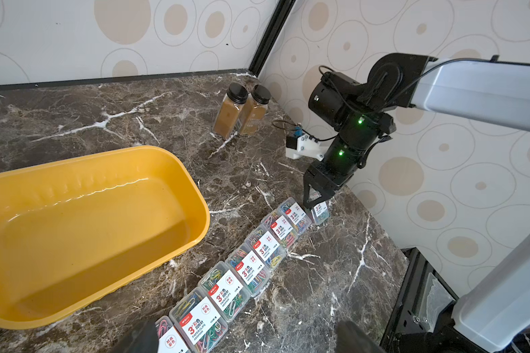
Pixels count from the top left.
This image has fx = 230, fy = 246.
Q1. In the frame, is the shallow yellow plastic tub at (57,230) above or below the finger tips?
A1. The shallow yellow plastic tub at (57,230) appears above the finger tips in the frame.

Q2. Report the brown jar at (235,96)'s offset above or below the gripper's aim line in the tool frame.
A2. The up/down offset of the brown jar at (235,96) from the tool axis, in the end effector's frame, is 6.1cm up.

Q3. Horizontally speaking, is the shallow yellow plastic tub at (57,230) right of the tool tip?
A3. no

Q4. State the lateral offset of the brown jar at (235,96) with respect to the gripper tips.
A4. 1.8cm to the left, roughly.

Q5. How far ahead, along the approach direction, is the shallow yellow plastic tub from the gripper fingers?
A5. I'd say 18.6cm.

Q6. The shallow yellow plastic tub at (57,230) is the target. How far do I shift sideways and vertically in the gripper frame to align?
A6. Move the gripper 24.3cm to the left and 7.5cm down.

